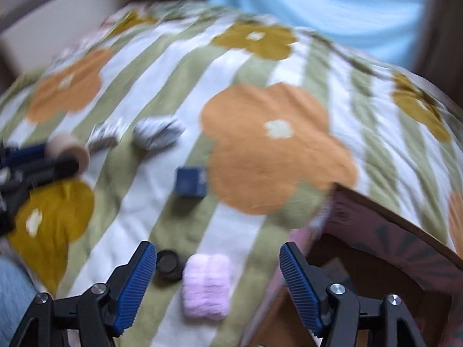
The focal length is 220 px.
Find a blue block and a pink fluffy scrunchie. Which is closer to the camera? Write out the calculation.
Blue block: at (189, 178), depth ≈ 28.1 cm
Pink fluffy scrunchie: at (205, 273), depth ≈ 22.6 cm
Depths: 22.6 < 28.1
Closer: pink fluffy scrunchie
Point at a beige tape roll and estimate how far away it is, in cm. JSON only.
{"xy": [61, 144], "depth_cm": 12.4}
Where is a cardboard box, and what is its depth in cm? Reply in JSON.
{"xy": [387, 255], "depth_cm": 18.1}
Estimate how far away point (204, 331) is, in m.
0.210
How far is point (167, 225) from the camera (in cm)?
29.3
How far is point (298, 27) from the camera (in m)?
0.533
